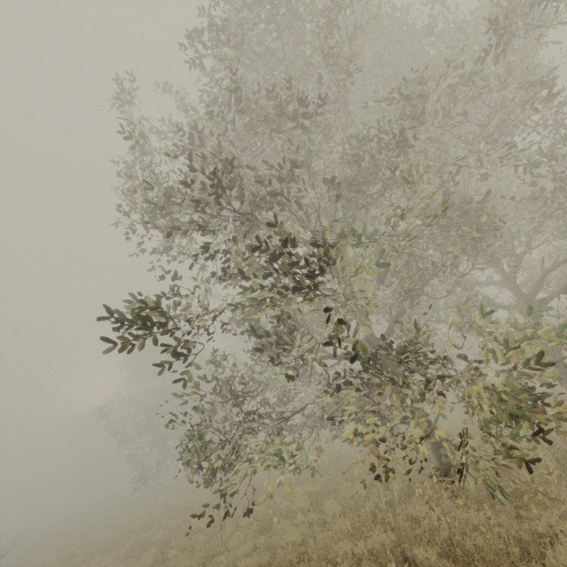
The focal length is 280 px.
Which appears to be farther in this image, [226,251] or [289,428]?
[289,428]

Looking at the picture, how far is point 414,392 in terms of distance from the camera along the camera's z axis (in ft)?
18.2

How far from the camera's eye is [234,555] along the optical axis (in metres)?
8.62

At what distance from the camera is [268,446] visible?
6914 mm

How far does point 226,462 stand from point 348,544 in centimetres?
337

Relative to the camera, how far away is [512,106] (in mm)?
7012

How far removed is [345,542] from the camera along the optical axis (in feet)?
21.6

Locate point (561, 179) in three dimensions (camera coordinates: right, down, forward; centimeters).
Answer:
(703, -263, 718)

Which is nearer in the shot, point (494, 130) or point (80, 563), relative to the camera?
point (494, 130)

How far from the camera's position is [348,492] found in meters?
10.2

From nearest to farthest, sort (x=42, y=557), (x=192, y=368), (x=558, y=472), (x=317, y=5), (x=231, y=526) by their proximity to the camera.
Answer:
(x=558, y=472), (x=317, y=5), (x=231, y=526), (x=42, y=557), (x=192, y=368)

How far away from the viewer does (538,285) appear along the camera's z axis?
32.2ft

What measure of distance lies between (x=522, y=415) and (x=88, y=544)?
2308cm

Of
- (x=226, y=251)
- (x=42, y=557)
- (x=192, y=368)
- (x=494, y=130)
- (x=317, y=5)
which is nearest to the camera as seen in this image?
(x=226, y=251)

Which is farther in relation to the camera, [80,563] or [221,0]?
[80,563]

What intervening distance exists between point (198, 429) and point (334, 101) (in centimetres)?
921

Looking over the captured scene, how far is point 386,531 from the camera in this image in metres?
6.32

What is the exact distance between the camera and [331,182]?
5988 mm

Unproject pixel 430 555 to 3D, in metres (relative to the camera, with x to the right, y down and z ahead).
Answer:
(2.76, 5.11, 5.34)

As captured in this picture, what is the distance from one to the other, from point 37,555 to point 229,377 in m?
22.9

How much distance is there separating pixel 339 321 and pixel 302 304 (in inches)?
66.2
